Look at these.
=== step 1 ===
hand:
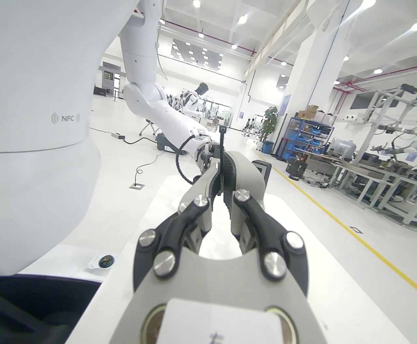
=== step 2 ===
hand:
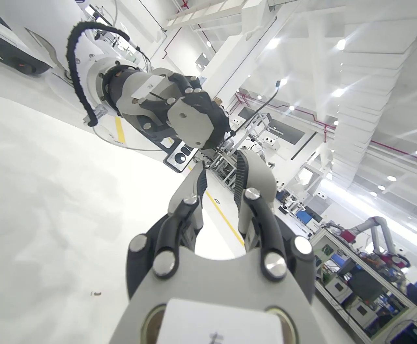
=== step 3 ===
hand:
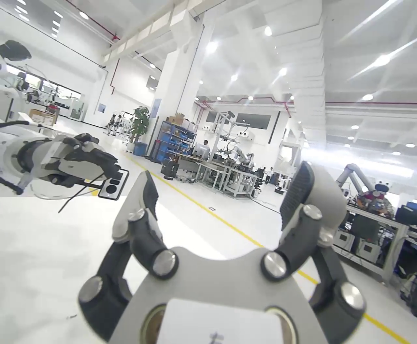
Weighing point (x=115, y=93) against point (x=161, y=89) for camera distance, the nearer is point (x=161, y=89).
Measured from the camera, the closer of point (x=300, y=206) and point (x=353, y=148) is point (x=300, y=206).
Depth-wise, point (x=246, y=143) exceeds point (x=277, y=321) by 698 cm.
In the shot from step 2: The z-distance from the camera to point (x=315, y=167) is 694 cm.
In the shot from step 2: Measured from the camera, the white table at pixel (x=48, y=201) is 24 cm away.
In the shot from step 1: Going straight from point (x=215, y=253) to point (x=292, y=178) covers 359 cm.
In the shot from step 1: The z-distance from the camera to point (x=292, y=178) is 348 cm.
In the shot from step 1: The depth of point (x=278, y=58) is 632 cm.
